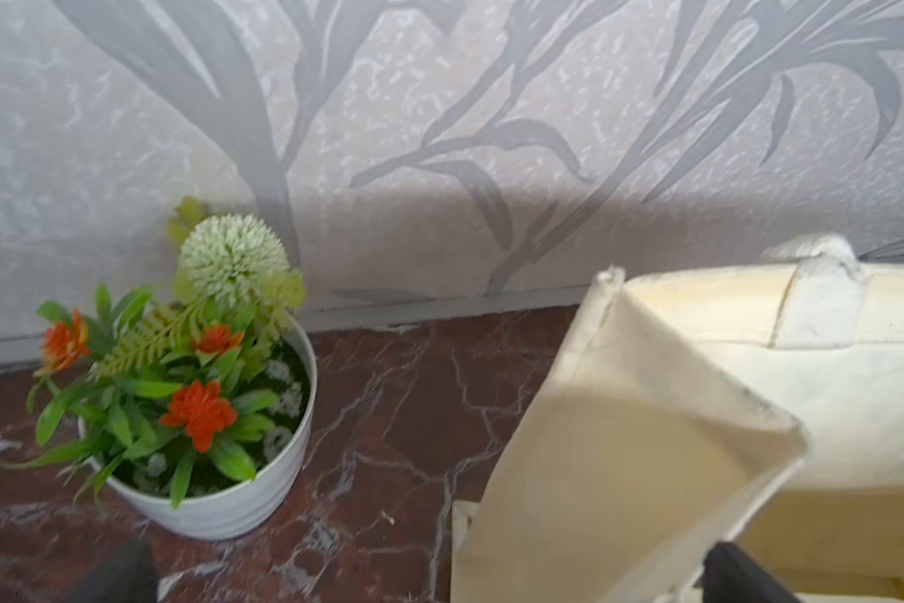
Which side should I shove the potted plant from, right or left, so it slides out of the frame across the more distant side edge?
left
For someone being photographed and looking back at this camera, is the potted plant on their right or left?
right
